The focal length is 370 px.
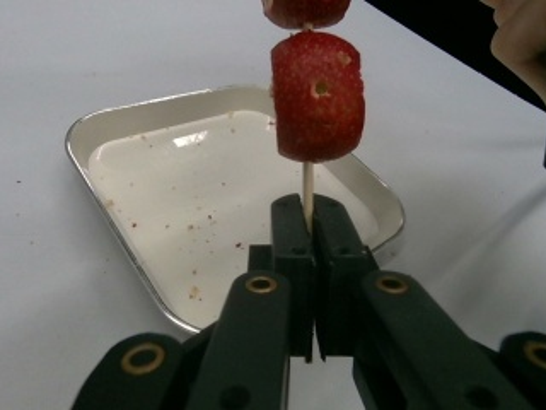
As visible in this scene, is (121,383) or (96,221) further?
(96,221)

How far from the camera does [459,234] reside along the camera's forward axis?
24.3 centimetres

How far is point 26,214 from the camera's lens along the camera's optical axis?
172 millimetres

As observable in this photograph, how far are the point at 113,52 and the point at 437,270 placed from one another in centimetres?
27.9

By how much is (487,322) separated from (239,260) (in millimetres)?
137

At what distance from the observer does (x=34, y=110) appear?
22.1 cm

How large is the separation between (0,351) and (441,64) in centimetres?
49.1

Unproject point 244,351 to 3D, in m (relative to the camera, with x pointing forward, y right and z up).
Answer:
(0.055, -0.004, -0.022)

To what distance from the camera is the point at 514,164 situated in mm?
323

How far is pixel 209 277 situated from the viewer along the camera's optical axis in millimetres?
172

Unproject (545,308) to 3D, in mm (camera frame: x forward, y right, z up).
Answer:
(216, 158, -60)

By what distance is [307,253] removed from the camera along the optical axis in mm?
79

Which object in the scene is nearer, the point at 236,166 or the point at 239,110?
the point at 236,166

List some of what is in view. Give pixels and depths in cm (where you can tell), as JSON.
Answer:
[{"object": "skewer", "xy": [307, 181]}, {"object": "steel tray", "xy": [108, 135], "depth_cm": 21.2}]

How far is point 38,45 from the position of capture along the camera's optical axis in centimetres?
26.7

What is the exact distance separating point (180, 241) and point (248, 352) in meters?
0.13

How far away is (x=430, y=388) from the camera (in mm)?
48

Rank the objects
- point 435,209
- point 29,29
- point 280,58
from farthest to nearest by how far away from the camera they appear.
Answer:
1. point 29,29
2. point 435,209
3. point 280,58
